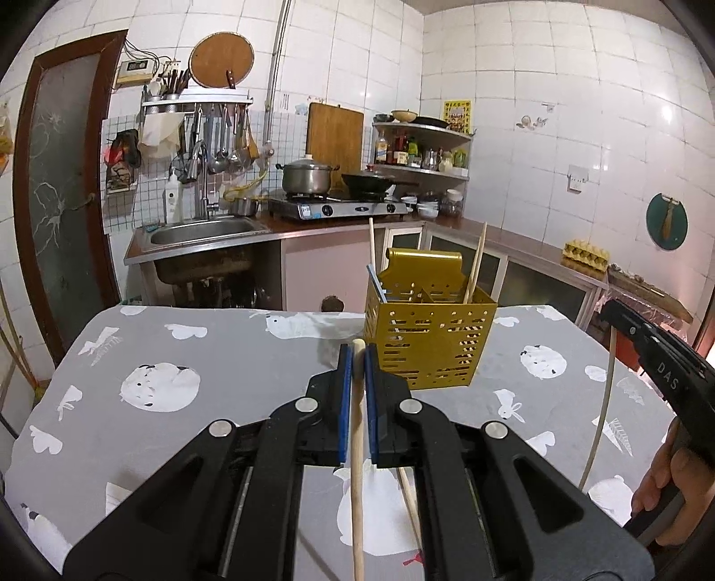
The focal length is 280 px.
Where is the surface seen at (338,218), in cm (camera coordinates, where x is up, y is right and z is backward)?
(32.3, -9.0, -132.8)

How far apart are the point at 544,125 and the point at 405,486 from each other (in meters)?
2.062

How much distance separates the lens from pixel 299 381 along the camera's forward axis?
0.336 m

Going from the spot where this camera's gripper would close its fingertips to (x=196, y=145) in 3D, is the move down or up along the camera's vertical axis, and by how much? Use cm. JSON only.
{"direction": "up", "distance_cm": 62.5}

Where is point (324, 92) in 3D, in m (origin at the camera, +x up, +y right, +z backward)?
(1.238, -0.213, -1.458)

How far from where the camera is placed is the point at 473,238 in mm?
1377

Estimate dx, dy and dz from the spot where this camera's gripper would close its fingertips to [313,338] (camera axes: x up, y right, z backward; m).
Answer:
(-0.050, -0.067, -0.291)

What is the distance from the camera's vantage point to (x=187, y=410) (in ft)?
0.840

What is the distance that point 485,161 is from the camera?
173.7cm

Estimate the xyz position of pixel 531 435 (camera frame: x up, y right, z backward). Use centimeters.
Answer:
(-19.1, 22.0, -25.9)

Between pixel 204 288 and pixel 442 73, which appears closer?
pixel 204 288

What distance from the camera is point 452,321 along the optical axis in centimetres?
31.2

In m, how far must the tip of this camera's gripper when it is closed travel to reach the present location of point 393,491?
0.181

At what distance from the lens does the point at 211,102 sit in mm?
1013

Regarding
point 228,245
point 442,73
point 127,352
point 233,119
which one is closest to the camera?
point 127,352

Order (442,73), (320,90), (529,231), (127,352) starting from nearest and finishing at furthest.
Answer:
(127,352)
(320,90)
(529,231)
(442,73)

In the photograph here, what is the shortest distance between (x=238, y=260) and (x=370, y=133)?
1386 millimetres

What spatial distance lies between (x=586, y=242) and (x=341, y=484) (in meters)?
1.890

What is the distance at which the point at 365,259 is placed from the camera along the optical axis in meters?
1.489

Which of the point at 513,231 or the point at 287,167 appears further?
the point at 513,231

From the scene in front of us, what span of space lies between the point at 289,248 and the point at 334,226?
22.8 centimetres

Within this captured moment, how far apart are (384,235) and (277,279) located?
60.9cm

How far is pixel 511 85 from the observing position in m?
1.369

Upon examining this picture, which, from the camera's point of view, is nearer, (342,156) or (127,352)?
(127,352)

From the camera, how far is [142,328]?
36.4 centimetres

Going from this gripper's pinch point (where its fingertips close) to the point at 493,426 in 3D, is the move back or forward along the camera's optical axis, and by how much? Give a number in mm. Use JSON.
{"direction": "back", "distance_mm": 72}

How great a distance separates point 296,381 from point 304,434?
11.44 inches
